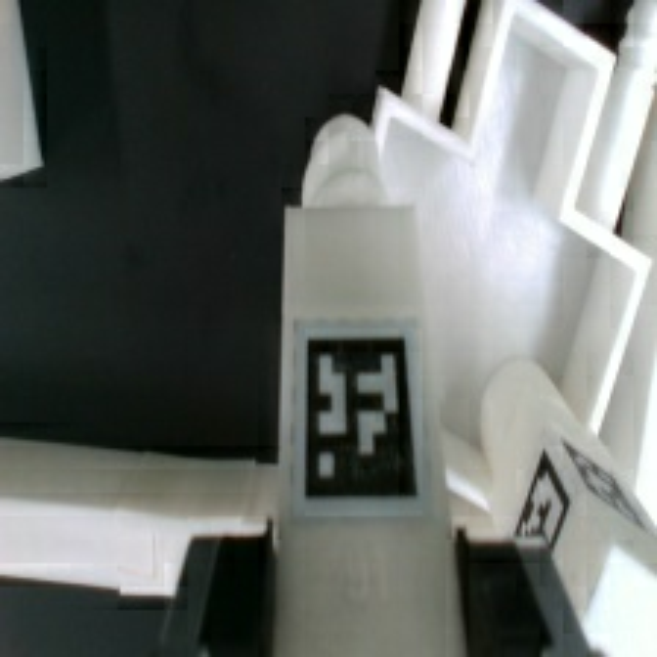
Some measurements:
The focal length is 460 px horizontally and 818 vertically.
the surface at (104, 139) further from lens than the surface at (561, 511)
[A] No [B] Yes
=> B
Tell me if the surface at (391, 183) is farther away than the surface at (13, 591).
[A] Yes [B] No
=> B
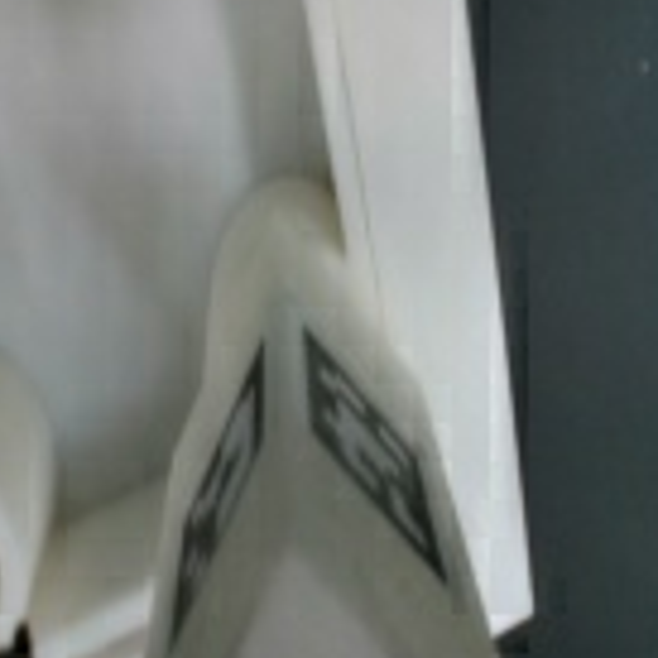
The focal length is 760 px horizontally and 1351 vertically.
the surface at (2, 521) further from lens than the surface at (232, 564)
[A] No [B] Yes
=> B
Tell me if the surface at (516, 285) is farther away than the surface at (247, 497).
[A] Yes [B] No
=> A
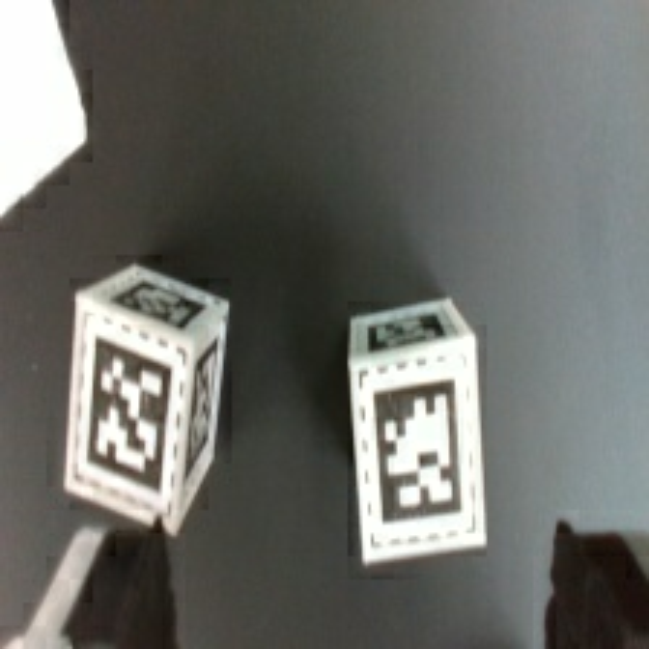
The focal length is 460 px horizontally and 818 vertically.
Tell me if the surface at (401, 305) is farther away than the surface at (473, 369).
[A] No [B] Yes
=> B
